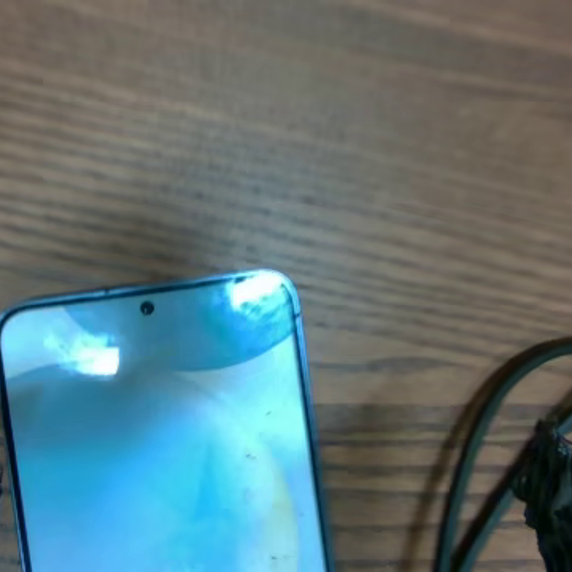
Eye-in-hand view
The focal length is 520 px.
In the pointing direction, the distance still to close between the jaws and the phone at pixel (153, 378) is 1.3 in.
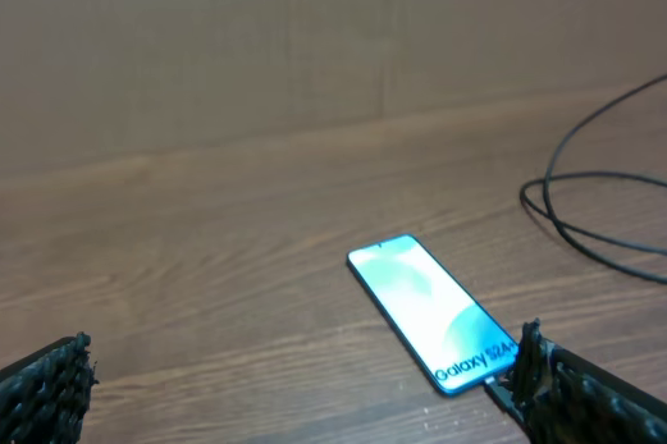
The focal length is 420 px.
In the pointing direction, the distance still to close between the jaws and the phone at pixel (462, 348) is 6.6 in.
